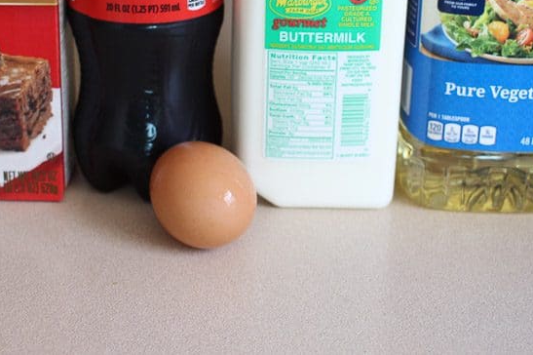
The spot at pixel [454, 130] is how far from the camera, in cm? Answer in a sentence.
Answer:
The camera is separated from the spot at pixel [454, 130] by 72 cm.
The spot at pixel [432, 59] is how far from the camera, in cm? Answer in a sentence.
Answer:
The camera is separated from the spot at pixel [432, 59] by 71 cm.
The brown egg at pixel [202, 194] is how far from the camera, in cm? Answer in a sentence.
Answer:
The camera is separated from the brown egg at pixel [202, 194] by 68 cm.
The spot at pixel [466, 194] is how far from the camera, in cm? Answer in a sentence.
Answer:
The camera is separated from the spot at pixel [466, 194] by 74 cm.
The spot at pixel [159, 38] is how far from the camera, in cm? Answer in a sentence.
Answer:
The camera is separated from the spot at pixel [159, 38] by 71 cm.
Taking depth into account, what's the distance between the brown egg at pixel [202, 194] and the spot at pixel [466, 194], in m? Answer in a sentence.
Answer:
From the brown egg at pixel [202, 194] to the spot at pixel [466, 194] it is 0.14 m.
